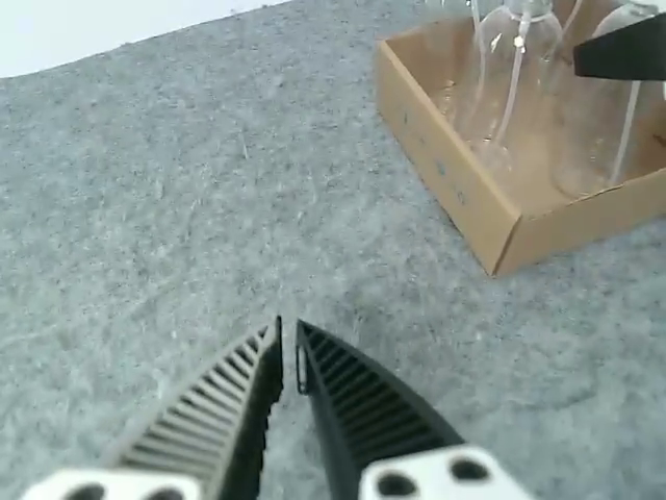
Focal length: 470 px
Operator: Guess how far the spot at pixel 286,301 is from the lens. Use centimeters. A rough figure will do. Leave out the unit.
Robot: 22
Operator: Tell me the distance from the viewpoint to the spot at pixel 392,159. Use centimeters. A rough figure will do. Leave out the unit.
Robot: 26
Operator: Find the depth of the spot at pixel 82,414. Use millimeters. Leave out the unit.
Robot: 203
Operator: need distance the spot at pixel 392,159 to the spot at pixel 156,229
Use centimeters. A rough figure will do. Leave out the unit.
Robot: 13
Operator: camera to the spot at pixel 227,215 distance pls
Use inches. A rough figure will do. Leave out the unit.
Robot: 10
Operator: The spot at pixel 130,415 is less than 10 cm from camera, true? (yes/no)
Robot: no
